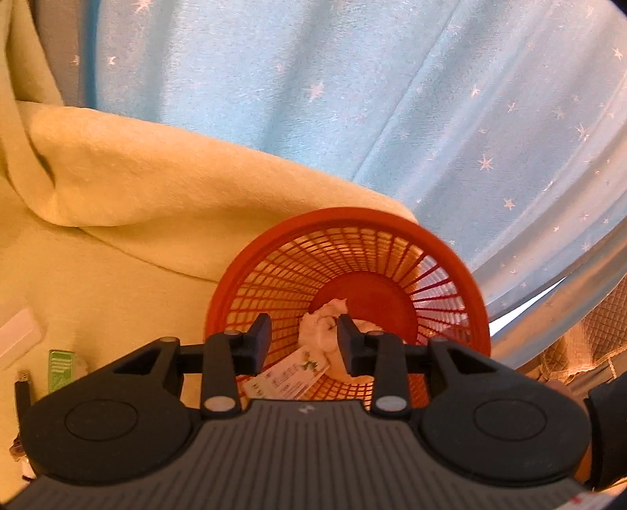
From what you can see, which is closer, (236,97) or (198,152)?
(198,152)

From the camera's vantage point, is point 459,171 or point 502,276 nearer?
point 459,171

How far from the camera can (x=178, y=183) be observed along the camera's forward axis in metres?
0.263

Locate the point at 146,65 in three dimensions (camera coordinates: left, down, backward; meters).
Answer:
(0.200, -0.233, -0.277)

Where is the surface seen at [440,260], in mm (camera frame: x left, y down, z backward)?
(-86, 6, -175)

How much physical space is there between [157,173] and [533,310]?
1.036m

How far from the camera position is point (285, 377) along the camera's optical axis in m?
0.241

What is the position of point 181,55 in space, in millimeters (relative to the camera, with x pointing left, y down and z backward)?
(148, -234, -274)

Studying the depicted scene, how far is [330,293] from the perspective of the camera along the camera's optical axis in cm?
35.1

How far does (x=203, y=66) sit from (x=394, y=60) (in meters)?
0.231

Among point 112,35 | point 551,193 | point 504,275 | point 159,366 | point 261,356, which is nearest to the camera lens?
point 159,366

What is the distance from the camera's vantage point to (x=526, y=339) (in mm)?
733

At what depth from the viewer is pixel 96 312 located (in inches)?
10.84

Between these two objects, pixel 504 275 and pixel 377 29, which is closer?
pixel 377 29

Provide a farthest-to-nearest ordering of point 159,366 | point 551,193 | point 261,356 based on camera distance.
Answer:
point 551,193, point 261,356, point 159,366

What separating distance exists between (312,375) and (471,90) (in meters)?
0.436

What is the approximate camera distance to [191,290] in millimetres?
349

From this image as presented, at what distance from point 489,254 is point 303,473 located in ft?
1.917

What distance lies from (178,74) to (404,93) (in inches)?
11.91

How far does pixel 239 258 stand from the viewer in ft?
0.699

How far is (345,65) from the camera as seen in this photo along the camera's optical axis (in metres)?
0.294

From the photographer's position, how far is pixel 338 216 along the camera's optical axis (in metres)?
0.192

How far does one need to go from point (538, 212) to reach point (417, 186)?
0.238 m
